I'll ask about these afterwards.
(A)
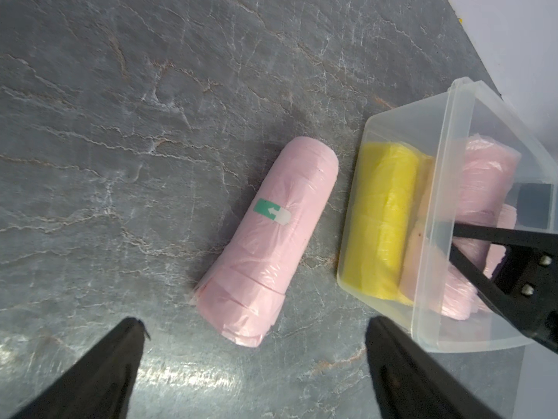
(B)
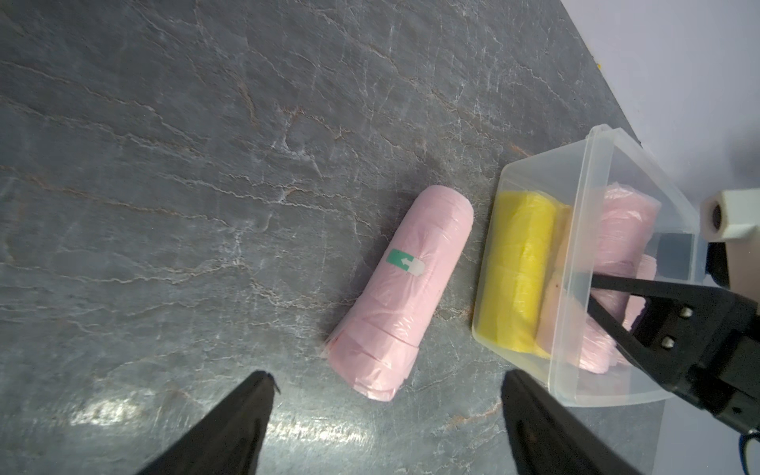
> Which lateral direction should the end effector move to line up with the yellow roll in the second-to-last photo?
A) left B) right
B
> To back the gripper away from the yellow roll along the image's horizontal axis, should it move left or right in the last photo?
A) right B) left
B
